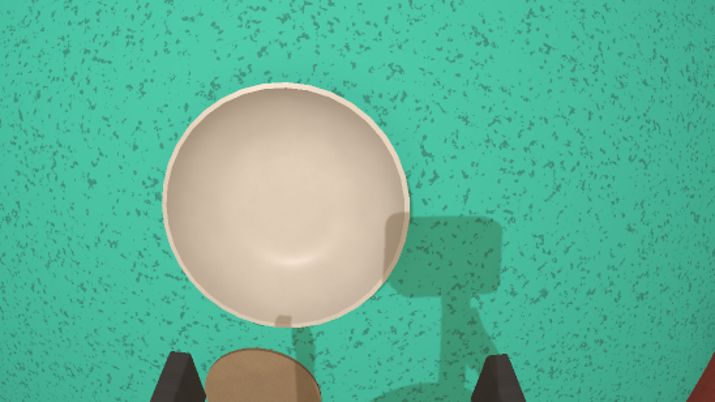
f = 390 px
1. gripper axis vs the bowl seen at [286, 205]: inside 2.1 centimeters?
no
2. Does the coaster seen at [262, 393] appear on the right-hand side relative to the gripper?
no
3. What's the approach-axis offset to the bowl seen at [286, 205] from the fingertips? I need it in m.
about 0.147 meters
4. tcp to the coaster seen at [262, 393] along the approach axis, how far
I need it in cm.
about 10.5 centimeters
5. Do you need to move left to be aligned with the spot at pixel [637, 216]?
no
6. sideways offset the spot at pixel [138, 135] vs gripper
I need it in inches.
left by 5.6 inches
